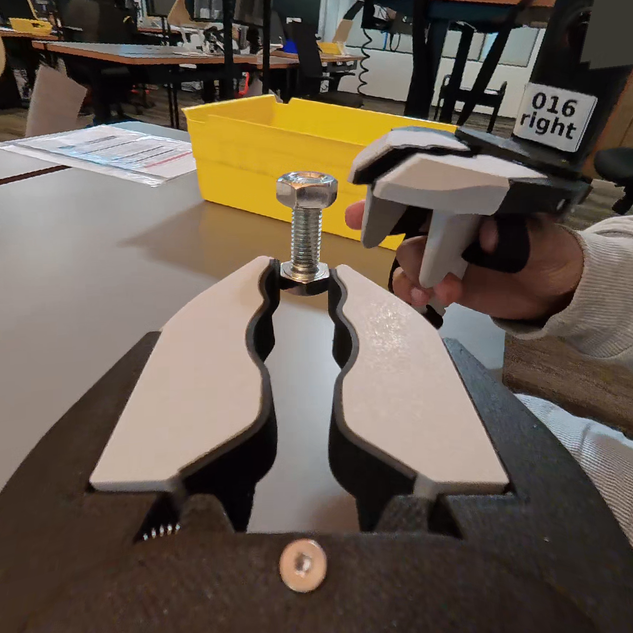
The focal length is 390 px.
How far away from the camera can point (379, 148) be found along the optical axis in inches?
6.22

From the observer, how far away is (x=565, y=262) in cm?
22.4

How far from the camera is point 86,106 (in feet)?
13.251

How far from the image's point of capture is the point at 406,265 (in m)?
0.237

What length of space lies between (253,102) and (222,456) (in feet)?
1.850

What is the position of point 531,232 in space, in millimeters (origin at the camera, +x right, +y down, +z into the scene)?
(112, -45, 206)

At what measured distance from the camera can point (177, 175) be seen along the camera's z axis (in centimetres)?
55.0

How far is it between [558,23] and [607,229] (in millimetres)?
129

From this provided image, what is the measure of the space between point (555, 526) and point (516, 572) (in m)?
0.013

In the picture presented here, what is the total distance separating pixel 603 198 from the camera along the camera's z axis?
309.9 centimetres

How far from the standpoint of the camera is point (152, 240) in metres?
0.389

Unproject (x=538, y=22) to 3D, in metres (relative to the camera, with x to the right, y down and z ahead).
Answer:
(0.798, -1.063, 1.379)

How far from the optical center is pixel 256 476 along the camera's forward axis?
77mm

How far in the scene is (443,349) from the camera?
9.1 cm

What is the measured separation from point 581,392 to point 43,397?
150.9 cm

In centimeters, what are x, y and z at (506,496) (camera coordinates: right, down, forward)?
(3.0, 2.8, 6.4)

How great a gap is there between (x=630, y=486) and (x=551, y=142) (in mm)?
233
